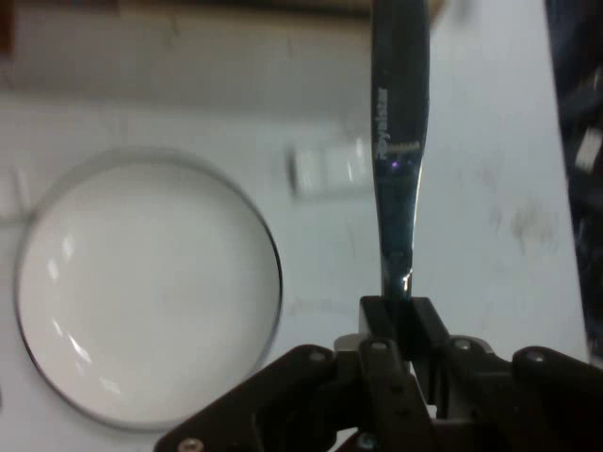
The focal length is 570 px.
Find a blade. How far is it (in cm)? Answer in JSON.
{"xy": [398, 140], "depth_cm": 17.4}
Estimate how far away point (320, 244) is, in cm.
41.6
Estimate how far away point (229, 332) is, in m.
0.41
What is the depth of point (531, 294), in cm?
41.6
